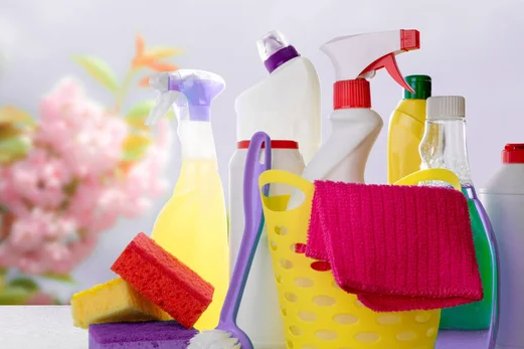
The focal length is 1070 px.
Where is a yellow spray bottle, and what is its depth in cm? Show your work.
Pixel: (194, 184)
Endpoints: (184, 69), (208, 329)
Span in the image = √((208 - 184)² + (329 - 69)²) = 261 px
True span ≈ 28.5 cm
Depth = focal length · true span / span in the image = 1070 · 28.5 / 261 = 116.8 cm
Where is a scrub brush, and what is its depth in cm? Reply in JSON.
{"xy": [227, 337], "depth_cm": 97.7}
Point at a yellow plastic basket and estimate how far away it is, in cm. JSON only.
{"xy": [340, 317], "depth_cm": 92.9}
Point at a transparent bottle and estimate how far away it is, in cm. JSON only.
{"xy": [476, 316], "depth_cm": 104.0}
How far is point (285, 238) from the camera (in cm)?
94.4
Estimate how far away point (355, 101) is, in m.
0.986
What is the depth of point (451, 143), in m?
1.057
